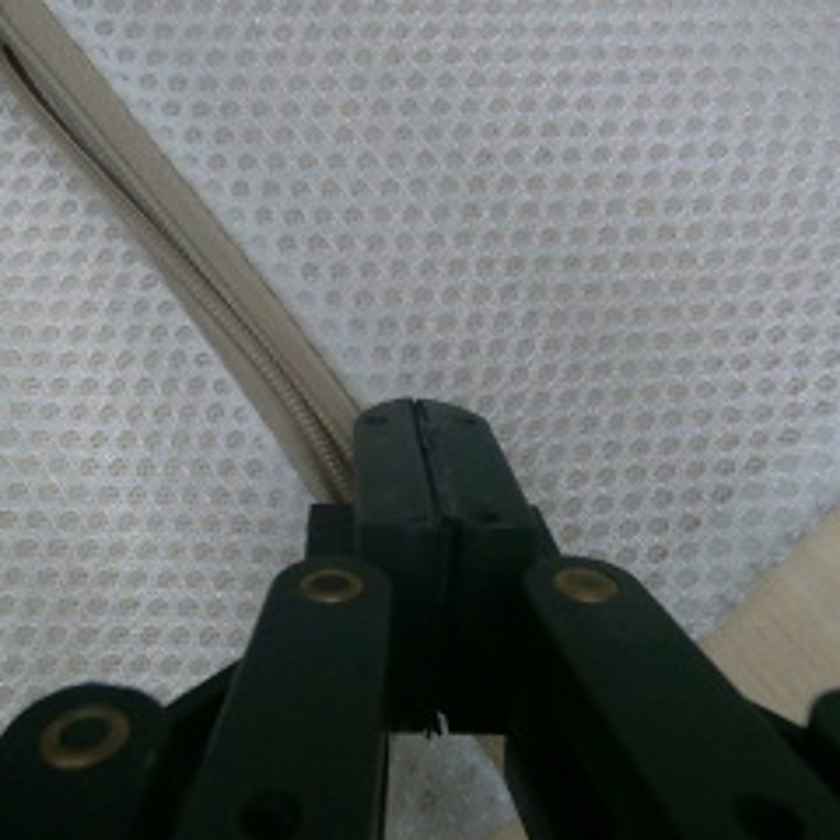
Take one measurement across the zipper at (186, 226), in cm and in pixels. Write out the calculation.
Actual size ≈ 1.1 cm
Edge pixels: (152, 252), (208, 211)
Size in pixels = √((208 − 152)² + (252 − 211)²) = 69 px
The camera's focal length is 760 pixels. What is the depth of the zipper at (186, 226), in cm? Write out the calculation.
Distance = focal length × actual size ÷ size in pixels = 760 × 1.1 ÷ 69 = 12.1 cm
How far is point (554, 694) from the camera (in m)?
0.062
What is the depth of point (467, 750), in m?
0.090
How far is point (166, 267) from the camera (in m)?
0.118
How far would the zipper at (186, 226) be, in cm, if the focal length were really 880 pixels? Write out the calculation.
Distance = focal length × actual size ÷ size in pixels = 880 × 1.1 ÷ 69 = 14.0 cm
